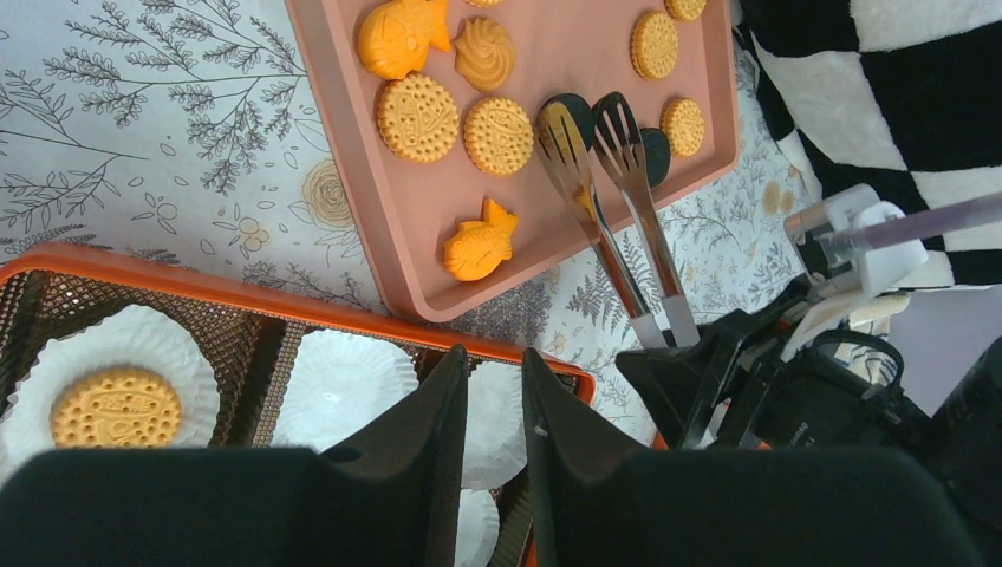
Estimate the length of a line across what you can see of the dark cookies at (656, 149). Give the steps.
Actual size ~ 4.4 cm
Opposite edges: (653, 127), (662, 182)
Size in pixels = sqrt((662 - 653)**2 + (182 - 127)**2) = 56 px
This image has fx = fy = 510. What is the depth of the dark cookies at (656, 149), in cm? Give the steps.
Depth = focal length * actual size / size in pixels = 510 * 4.4 / 56 = 40.1 cm
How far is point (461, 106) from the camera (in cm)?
31.0
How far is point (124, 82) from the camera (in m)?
0.227
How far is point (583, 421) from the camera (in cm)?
9.0
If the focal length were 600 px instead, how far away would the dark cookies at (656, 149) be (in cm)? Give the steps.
Depth = focal length * actual size / size in pixels = 600 * 4.4 / 56 = 47.1 cm
